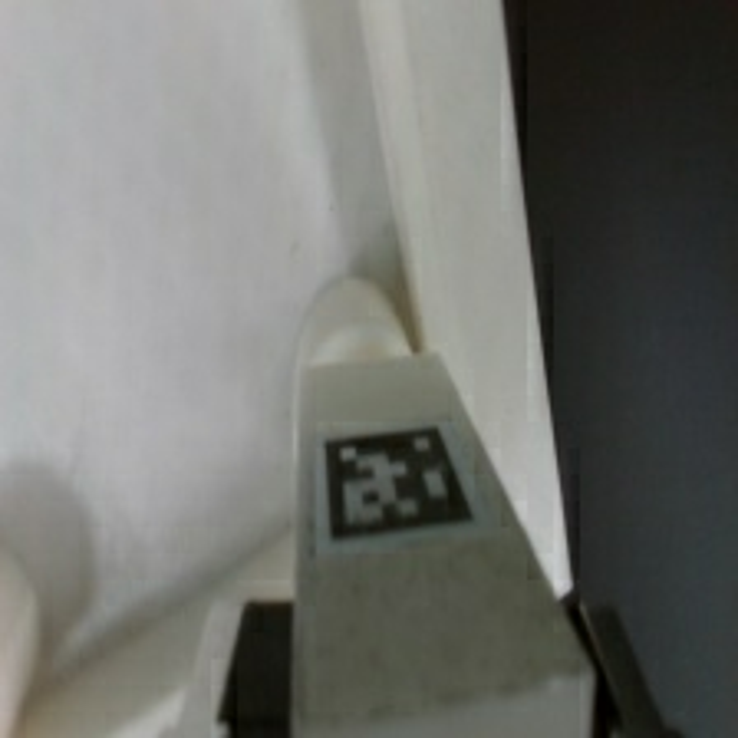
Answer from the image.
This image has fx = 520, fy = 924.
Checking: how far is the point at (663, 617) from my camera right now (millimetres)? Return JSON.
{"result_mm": 185}
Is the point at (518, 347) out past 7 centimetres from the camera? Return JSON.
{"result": true}
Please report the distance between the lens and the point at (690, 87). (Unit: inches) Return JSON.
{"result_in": 6.0}
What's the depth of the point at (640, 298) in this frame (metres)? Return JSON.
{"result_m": 0.162}
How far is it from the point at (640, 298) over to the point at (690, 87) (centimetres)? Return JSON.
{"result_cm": 3.6}
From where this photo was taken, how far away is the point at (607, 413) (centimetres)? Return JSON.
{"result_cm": 16.8}
